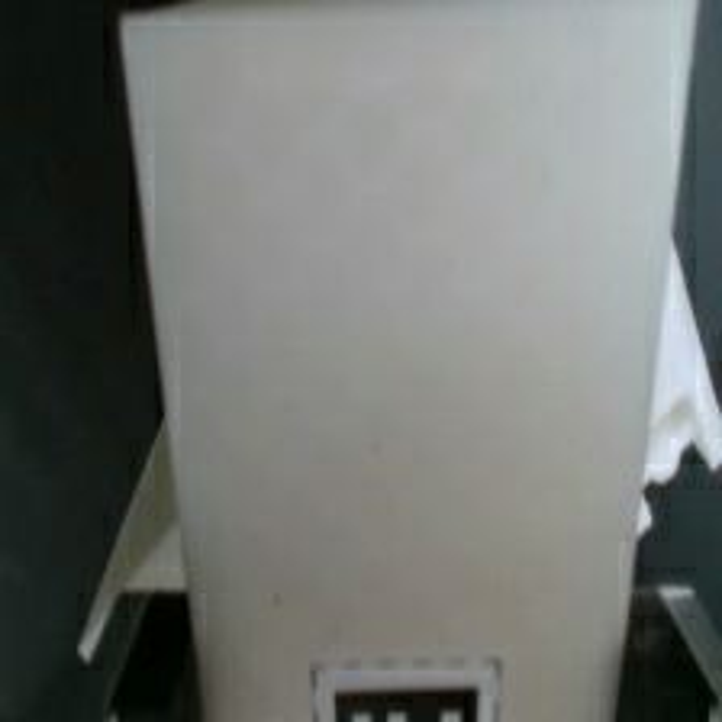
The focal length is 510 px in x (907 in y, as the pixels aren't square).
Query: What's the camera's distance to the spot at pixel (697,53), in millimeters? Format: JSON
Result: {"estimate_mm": 213}
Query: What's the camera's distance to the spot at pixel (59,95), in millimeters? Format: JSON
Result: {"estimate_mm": 208}
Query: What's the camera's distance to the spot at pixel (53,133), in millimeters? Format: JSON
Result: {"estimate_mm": 211}
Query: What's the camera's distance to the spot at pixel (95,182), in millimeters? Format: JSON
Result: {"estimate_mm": 216}
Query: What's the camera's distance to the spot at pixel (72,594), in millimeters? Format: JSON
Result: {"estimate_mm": 261}
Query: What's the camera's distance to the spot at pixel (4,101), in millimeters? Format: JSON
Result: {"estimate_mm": 208}
